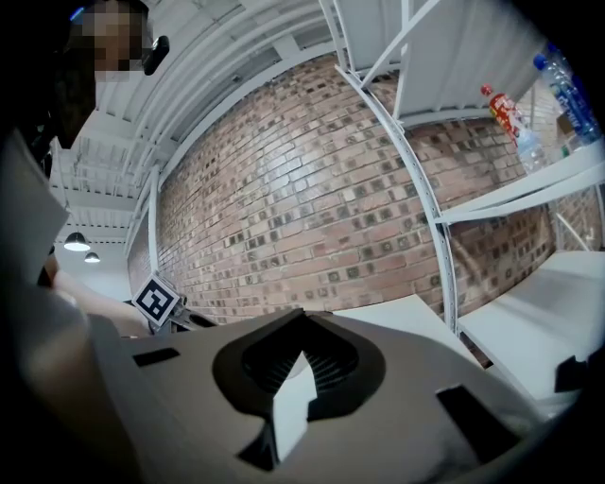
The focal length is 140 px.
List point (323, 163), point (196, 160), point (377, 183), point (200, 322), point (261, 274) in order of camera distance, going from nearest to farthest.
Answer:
point (200, 322), point (377, 183), point (323, 163), point (261, 274), point (196, 160)

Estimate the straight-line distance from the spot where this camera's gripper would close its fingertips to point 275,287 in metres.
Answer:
0.61

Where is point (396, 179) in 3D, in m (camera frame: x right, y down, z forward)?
(0.370, -0.239, 0.485)

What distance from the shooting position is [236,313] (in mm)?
779

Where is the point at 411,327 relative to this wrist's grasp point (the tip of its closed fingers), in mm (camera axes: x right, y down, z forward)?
(297, 185, 185)

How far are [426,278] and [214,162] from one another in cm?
144.8

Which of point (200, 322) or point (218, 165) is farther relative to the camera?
point (218, 165)

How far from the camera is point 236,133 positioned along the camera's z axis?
0.83 metres

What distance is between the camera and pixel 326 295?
58.3cm

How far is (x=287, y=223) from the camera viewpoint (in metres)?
0.66

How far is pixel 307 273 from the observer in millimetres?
615

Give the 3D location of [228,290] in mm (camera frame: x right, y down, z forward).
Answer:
(-471, 324, 805)

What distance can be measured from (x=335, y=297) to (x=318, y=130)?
2.578 feet

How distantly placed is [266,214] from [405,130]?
30.43 inches

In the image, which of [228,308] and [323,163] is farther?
[228,308]

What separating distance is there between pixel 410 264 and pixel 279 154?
0.79 metres

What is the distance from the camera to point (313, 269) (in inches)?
23.87

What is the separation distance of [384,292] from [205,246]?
3.619 feet

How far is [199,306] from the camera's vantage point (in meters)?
0.95

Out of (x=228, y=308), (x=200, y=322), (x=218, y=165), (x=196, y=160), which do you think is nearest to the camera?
(x=200, y=322)

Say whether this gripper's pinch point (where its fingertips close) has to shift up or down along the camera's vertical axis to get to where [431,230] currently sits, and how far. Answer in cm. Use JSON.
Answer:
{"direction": "up", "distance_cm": 8.4}

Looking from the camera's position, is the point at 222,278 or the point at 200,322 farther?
the point at 222,278

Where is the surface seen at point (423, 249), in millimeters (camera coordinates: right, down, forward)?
(457, 38, 447)

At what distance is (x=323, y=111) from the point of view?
1.957 ft

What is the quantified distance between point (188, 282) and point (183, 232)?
44.3cm

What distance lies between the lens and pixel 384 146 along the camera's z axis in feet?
1.63

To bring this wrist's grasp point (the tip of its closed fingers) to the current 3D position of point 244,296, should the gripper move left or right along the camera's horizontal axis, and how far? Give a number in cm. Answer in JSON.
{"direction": "left", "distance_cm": 33.2}
